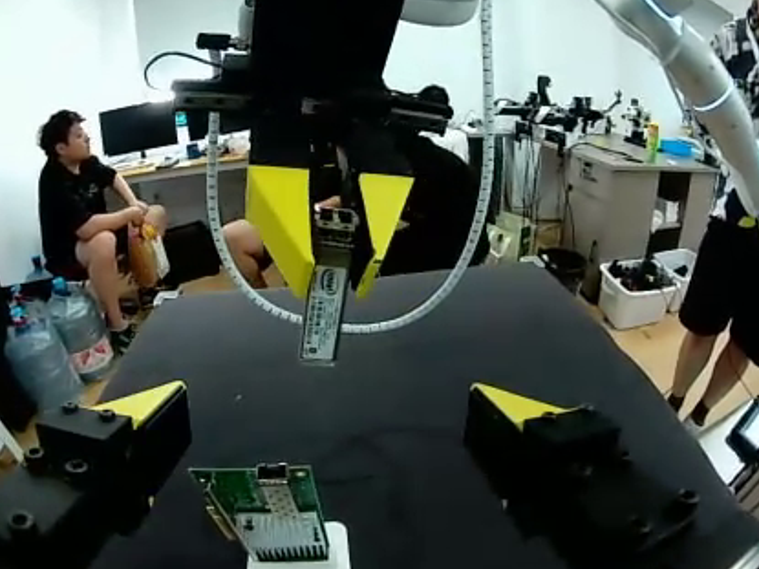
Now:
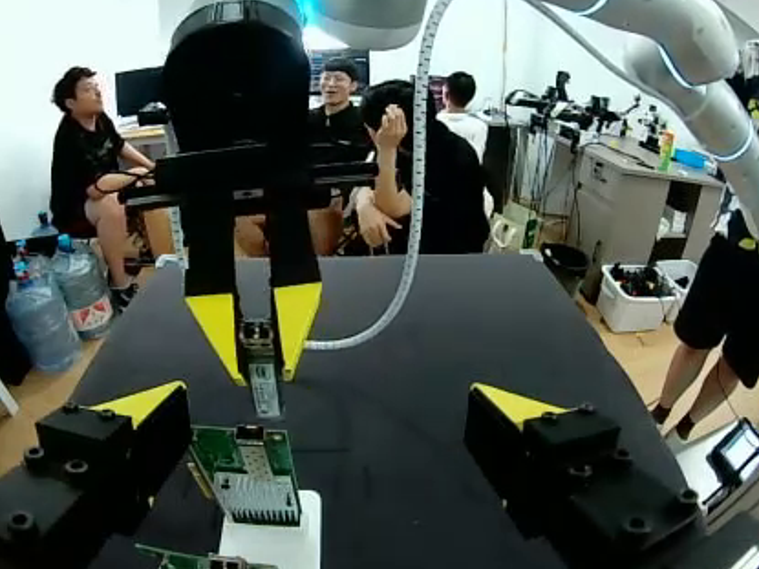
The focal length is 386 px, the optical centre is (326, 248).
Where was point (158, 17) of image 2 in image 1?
[137, 54]
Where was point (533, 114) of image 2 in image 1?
[517, 121]
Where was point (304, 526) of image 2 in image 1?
[333, 558]
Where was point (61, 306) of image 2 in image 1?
[60, 350]
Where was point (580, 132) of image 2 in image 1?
[566, 134]
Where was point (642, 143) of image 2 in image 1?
[628, 138]
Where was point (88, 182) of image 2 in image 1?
[78, 223]
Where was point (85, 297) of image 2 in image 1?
[84, 339]
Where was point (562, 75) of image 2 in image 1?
[542, 80]
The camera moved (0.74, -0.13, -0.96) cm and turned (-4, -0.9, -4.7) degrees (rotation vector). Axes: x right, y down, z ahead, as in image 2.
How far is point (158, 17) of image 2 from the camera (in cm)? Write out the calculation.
In image 1: (137, 54)
Lens distortion: too large to triangulate
Estimated depth ≈ 245.3 cm
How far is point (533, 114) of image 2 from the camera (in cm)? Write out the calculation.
In image 1: (517, 121)
Lens distortion: too large to triangulate
Estimated depth ≈ 213.4 cm
